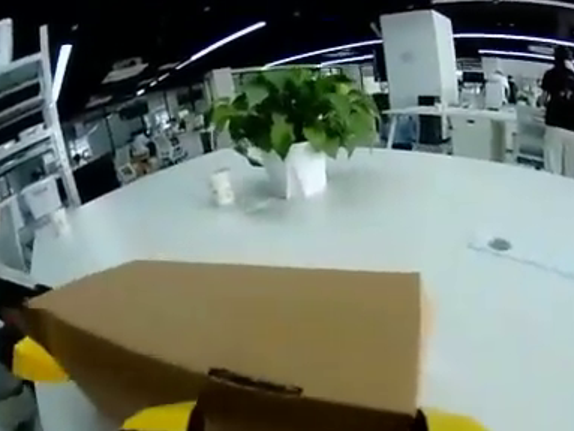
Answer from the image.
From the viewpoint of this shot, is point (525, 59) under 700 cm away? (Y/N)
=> Y.
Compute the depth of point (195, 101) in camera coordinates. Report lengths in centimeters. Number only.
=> 624.9
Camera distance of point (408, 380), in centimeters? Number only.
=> 9.4
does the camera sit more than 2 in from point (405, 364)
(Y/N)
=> Y.
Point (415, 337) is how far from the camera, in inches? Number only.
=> 4.7
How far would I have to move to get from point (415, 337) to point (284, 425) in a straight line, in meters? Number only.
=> 0.066
